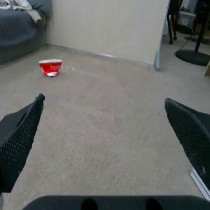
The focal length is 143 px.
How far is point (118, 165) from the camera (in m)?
0.507
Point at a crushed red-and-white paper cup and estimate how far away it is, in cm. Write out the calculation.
Location: (50, 67)
Endpoints: (40, 68), (60, 68)
Size in pixels = 60 − 40 = 20 px
True size ≈ 13.9 cm
Depth = focal length × true size / size in pixels = 143 × 13.9 / 20 = 99.4 cm
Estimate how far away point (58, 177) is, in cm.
45.6
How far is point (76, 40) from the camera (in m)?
1.487
